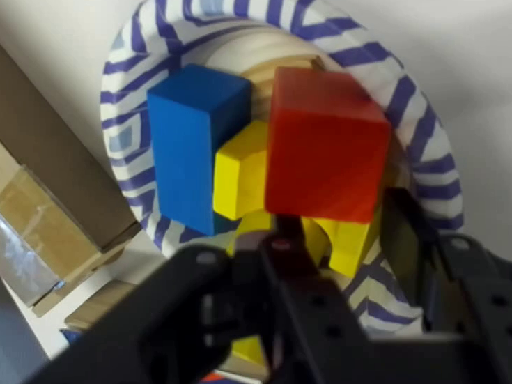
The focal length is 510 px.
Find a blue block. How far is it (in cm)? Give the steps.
Location: (184, 156)
Edges: (175, 221), (207, 68)
Size in pixels = √((207 − 175)² + (221 − 68)²) = 156 px
True size ≈ 6.3 cm
Distance = focal length × true size ÷ size in pixels = 510 × 6.3 ÷ 156 = 20.6 cm
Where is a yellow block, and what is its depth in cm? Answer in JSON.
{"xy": [352, 249], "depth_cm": 16.5}
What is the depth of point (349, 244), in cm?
16.5
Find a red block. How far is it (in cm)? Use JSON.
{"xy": [327, 151], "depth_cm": 14.2}
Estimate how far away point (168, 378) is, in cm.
9.9
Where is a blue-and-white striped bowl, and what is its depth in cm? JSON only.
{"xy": [122, 114], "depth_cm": 20.2}
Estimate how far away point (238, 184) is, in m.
0.174
